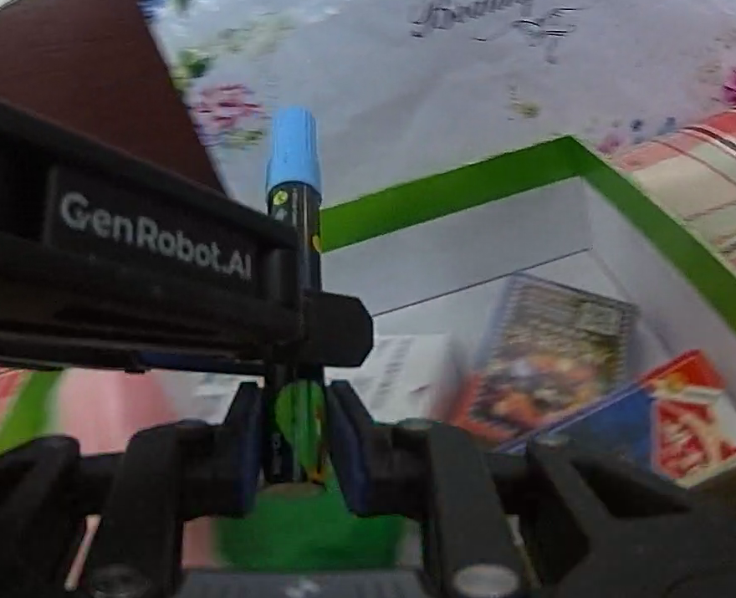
**How far is pixel x=408, y=366 from me, looking through this camera, in cm? A rough figure will do.**
approx. 24 centimetres

**how far away is pixel x=217, y=314 from the camera in this shot
Use cm. A rough figure will do.**
approx. 8 centimetres

**i need the depth for pixel x=11, y=414
Use cm. A rough figure will do.**
approx. 23 centimetres

**Tell me how far into the scene pixel x=599, y=319 sits, measured from the camera. Use cm. A rough figure will do.**
approx. 24 centimetres

**Quick one: depth of pixel x=445, y=523, in cm? A rough figure will do.**
approx. 7 centimetres

**From the camera's point of view, is pixel x=85, y=477 or pixel x=35, y=232 farther away?**
pixel x=85, y=477

